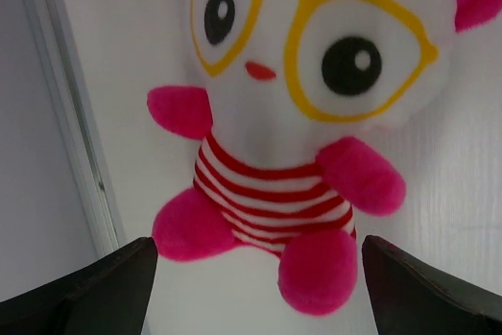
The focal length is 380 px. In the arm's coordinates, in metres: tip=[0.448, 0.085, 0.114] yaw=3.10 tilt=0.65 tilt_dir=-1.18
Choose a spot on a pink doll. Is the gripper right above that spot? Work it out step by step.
Pink doll: pixel (313, 56)
Where the gripper would land: (277, 221)
Offset right in the picture ≈ 0.020 m
Offset up in the picture ≈ 0.071 m
Picture right, in the arm's axes = (cos(yaw), sin(yaw)) = (cos(3.10), sin(3.10)) = (-0.999, 0.042)
Picture up, in the arm's axes = (-sin(yaw), cos(yaw)) = (-0.042, -0.999)
Move = offset right · picture right + offset up · picture up = 0.020 · (-0.999, 0.042) + 0.071 · (-0.042, -0.999) = (-0.023, -0.070) m
Goal = tip + move = (0.448, 0.085) + (-0.023, -0.070) = (0.425, 0.015) m
Length of the move = √((-0.023)² + (-0.070)²) = 0.074 m
Lined up (within 0.02 m)? 0.074 ≥ 0.02, so no
